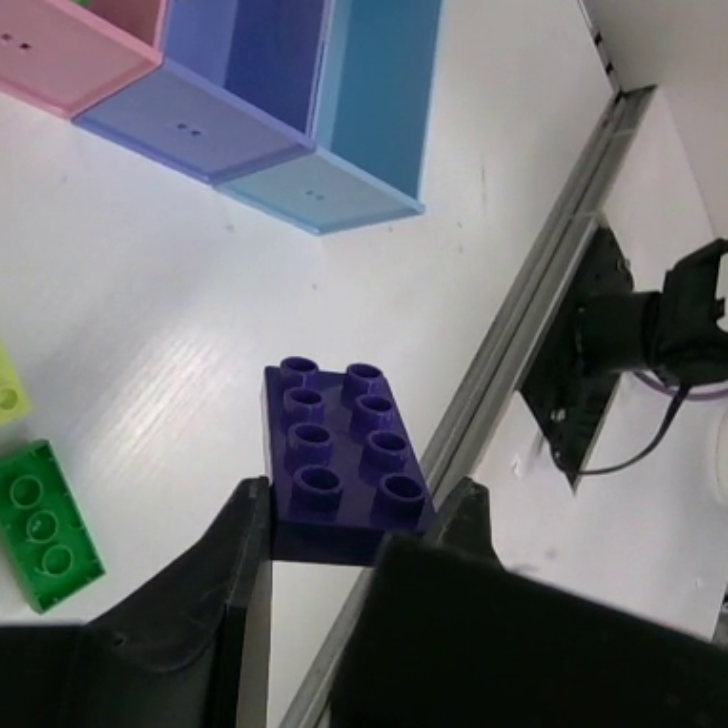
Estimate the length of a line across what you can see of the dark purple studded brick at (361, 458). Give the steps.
Physical size ~ 3.0 cm
Edges: (269, 465), (414, 455)
Size in pixels = sqrt((414 - 269)**2 + (465 - 455)**2) = 145 px
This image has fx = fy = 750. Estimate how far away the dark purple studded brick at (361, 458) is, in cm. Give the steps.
Distance = focal length * physical size / size in pixels = 750 * 3.0 / 145 = 15.5 cm
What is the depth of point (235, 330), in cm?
37.8
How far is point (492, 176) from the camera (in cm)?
53.5
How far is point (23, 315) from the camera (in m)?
0.304
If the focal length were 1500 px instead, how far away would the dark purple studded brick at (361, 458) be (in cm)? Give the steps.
Distance = focal length * physical size / size in pixels = 1500 * 3.0 / 145 = 31.0 cm
